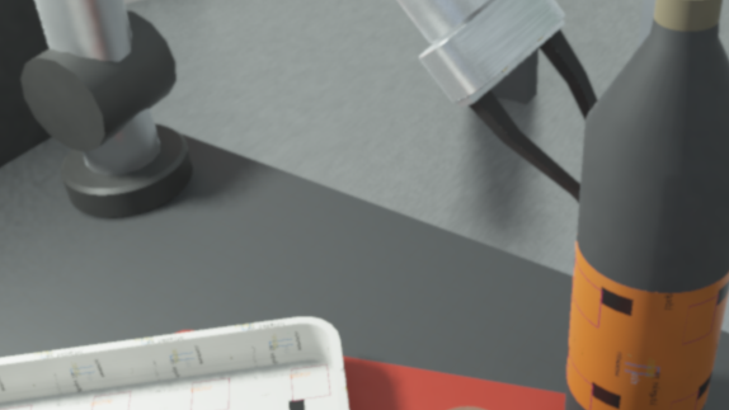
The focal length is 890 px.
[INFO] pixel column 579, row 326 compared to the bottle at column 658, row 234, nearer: The bottle at column 658, row 234.
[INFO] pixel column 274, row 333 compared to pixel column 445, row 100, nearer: Pixel column 274, row 333.
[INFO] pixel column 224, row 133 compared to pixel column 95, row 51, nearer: Pixel column 95, row 51.
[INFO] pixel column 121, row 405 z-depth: 0.652 m.
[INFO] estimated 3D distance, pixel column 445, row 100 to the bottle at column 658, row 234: 2.216 m.
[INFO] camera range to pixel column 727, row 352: 0.650 m.
